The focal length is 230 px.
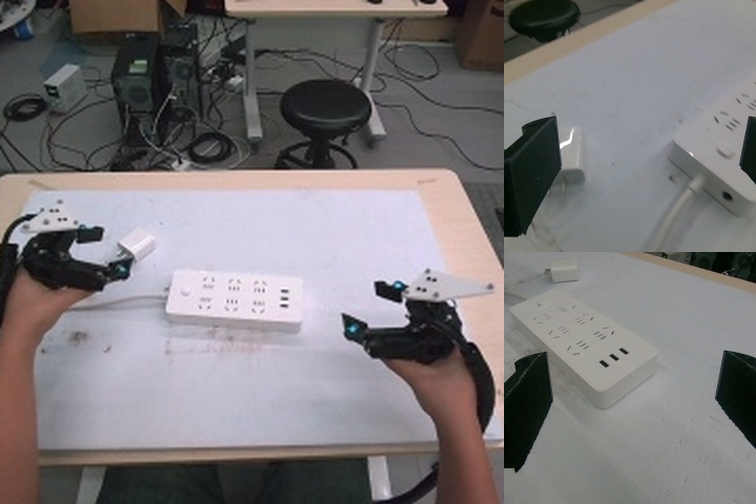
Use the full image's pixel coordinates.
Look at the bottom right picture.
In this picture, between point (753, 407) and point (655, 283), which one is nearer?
point (753, 407)

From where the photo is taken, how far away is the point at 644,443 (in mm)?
209

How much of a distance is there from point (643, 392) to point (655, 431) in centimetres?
4.8

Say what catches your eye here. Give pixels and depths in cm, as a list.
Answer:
- strip (583,339): 26.5 cm

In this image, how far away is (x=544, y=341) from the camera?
0.864ft

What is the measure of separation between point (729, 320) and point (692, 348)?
8.6 centimetres

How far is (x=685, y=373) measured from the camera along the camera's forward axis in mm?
268

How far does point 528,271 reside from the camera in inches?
18.42

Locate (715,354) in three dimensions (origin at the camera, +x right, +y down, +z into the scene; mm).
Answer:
(106, -29, 290)

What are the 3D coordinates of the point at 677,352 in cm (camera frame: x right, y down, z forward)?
(6.0, -3.2, 29.2)

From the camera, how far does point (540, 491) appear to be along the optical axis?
0.181 m

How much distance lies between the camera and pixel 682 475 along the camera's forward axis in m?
0.191

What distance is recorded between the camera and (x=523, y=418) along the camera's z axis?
8.1cm

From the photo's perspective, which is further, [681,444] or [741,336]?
[741,336]

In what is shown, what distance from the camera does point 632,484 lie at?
0.185 metres

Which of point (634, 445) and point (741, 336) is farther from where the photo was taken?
point (741, 336)

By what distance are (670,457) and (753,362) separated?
130 mm

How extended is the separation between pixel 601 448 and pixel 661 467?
5.5cm
